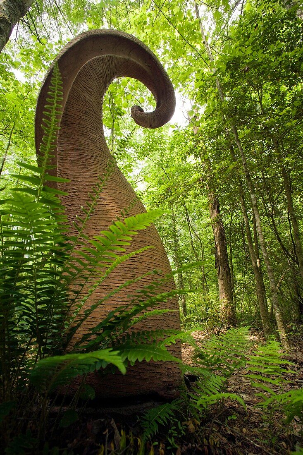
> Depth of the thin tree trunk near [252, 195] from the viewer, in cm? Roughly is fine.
around 400 cm
